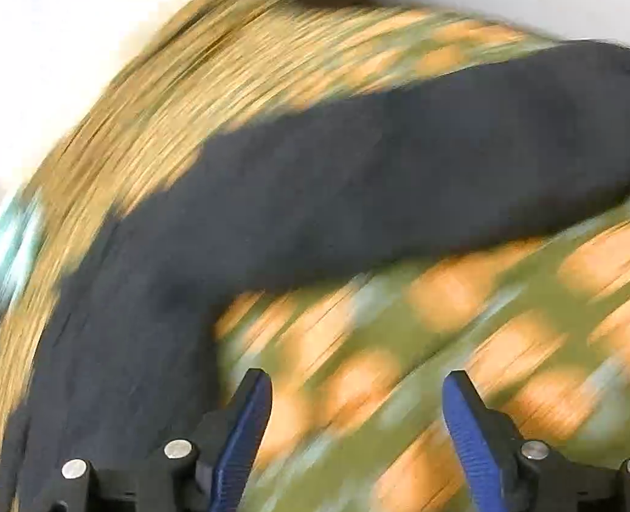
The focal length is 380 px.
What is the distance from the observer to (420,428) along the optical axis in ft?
0.499

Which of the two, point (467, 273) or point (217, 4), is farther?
point (217, 4)

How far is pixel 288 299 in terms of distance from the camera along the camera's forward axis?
0.252 metres

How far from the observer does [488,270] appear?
0.171 m

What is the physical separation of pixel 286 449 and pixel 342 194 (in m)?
0.162

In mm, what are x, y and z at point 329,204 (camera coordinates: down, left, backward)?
(-34, -10, -249)

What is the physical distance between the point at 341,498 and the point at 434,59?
0.329m

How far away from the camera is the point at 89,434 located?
280 mm

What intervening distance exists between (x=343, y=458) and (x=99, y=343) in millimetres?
313

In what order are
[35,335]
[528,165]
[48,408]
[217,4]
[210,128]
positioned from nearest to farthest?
1. [528,165]
2. [48,408]
3. [210,128]
4. [35,335]
5. [217,4]

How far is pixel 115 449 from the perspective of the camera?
24.1 cm

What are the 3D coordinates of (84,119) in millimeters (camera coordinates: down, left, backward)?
(-603, 1018, -1349)

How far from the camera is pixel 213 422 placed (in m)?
0.086

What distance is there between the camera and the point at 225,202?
0.315m

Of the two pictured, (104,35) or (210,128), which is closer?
(210,128)

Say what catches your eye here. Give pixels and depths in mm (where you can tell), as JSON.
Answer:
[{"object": "jacket", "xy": [131, 342]}, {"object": "sleeve", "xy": [422, 178], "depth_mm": 215}]

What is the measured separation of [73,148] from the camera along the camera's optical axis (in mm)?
1324

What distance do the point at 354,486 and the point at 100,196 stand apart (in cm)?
104.1
